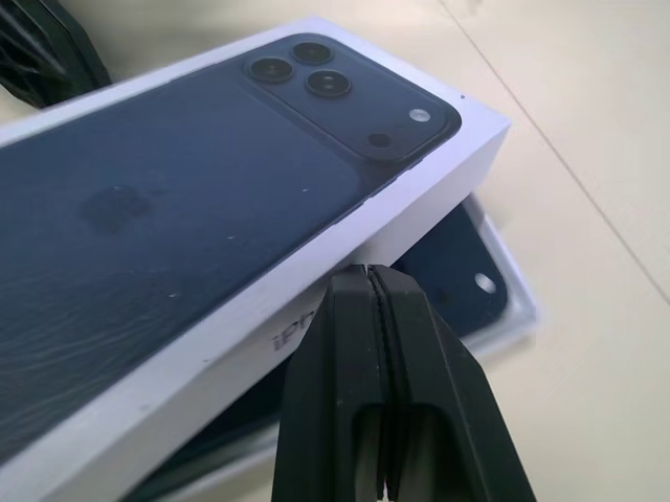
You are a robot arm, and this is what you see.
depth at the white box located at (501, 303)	15.5cm.
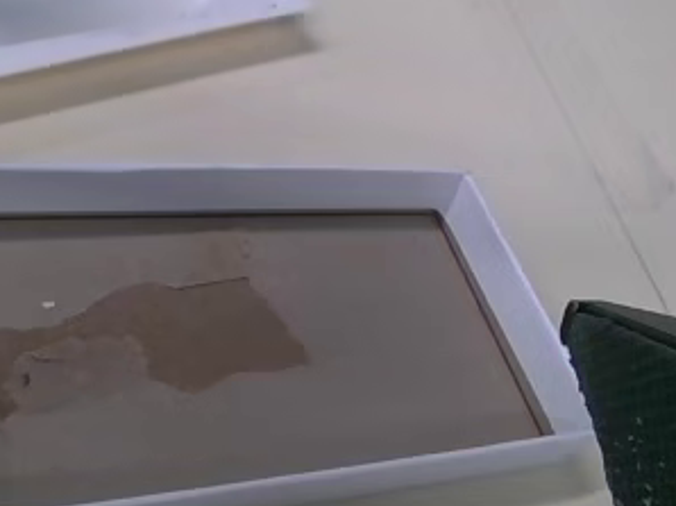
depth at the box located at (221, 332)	24.1cm.
